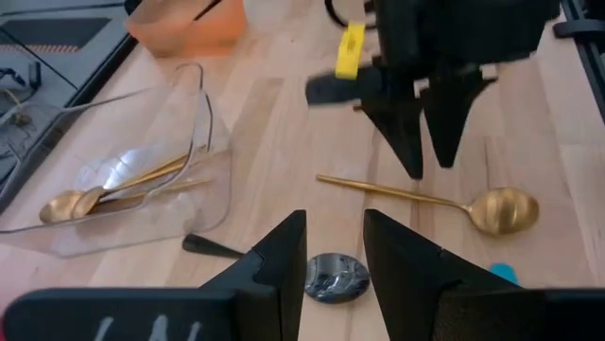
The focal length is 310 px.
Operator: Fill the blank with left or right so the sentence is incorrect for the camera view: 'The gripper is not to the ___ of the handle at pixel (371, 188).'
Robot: left
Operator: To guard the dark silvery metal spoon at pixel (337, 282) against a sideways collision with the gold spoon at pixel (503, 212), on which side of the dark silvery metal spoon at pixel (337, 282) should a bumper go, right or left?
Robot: right
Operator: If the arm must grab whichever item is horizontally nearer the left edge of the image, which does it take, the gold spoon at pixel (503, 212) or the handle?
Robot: the handle
